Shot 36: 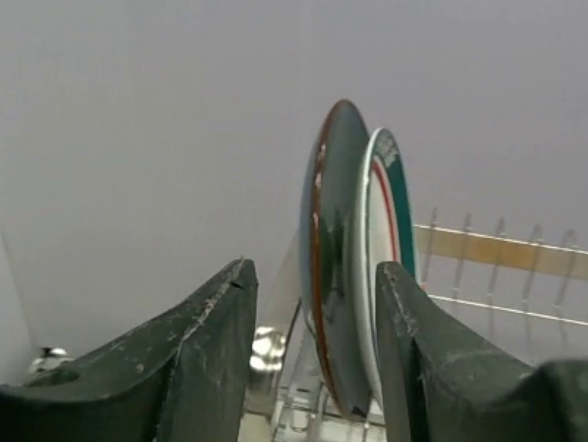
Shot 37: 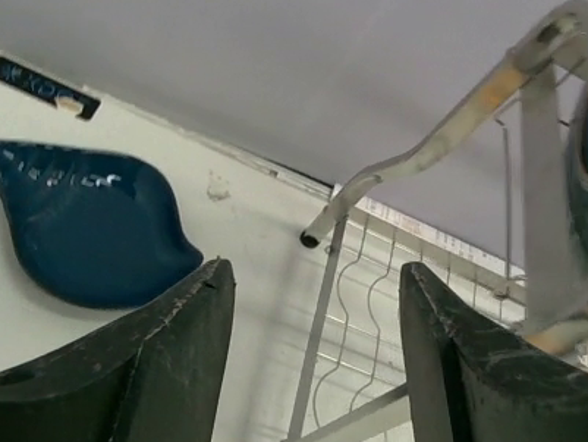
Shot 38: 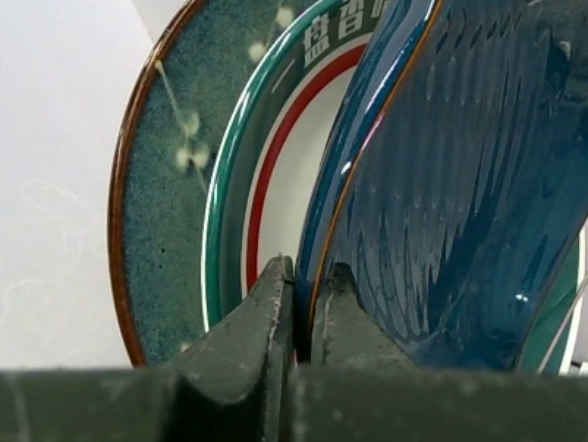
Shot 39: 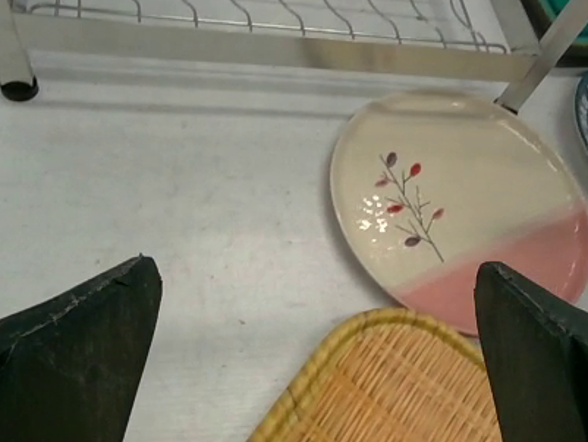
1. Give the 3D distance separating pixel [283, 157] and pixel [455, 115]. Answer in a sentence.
I get 157 mm.
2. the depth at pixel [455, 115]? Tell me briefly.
Approximately 473 mm.
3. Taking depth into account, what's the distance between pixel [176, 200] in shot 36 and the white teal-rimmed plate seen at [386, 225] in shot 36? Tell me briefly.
Around 337 mm.
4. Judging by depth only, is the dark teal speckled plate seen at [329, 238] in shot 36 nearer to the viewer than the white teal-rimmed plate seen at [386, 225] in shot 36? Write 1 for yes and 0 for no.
1
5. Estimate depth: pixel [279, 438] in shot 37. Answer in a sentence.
Pixel [279, 438] in shot 37 sits about 537 mm away.
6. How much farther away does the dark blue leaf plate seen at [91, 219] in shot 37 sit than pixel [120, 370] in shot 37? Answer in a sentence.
The dark blue leaf plate seen at [91, 219] in shot 37 is farther by 460 mm.
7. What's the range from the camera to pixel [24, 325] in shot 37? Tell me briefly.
500 mm from the camera.
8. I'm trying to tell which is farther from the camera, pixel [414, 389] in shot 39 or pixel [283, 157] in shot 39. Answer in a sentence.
My answer is pixel [283, 157] in shot 39.
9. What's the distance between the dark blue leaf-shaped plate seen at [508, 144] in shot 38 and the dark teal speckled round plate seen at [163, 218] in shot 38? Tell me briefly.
Close to 107 mm.
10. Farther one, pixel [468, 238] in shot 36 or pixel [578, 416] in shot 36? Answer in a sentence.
Pixel [468, 238] in shot 36 is the farther one.
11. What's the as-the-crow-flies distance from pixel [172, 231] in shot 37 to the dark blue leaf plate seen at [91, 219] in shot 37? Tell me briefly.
Around 73 mm, point to point.
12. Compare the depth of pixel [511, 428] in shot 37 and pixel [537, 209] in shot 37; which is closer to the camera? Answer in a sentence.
It looks like pixel [511, 428] in shot 37 is nearer.
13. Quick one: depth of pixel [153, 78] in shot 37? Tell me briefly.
About 638 mm.
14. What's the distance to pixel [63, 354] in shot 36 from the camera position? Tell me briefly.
870 mm from the camera.
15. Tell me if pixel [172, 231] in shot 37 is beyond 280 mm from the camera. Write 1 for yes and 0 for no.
1
